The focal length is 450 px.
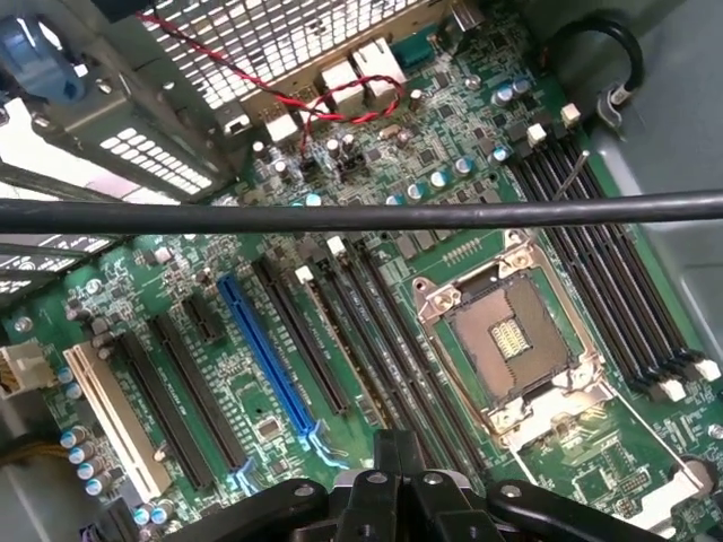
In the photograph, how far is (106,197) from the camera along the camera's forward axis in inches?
7.12

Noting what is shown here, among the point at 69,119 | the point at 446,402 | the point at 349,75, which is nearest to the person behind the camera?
the point at 69,119

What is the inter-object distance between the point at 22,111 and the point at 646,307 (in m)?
0.282

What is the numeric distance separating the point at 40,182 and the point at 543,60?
0.233 m

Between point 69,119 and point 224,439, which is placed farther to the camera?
point 224,439

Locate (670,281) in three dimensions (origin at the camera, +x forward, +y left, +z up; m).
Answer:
(0.238, -0.167, -0.003)

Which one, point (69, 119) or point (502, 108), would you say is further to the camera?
point (502, 108)

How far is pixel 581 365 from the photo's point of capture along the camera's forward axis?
0.235 m

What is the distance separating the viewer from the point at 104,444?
23.2cm

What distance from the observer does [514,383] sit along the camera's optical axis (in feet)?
0.772

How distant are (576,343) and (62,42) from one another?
25.0 centimetres

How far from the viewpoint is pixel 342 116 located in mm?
229

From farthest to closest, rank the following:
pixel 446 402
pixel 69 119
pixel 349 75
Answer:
pixel 446 402, pixel 349 75, pixel 69 119

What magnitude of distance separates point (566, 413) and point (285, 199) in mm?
186

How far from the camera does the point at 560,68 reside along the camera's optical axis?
233 mm

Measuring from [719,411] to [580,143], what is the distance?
0.164m

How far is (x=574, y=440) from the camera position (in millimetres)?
238

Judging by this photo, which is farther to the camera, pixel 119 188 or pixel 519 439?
pixel 519 439

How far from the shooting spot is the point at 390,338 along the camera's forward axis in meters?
0.232

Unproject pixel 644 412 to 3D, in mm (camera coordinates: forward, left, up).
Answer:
(239, -154, -74)

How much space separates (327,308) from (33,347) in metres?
0.153

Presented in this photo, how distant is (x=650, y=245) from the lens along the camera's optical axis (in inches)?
9.38

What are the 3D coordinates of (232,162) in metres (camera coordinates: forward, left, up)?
(0.232, 0.067, 0.060)
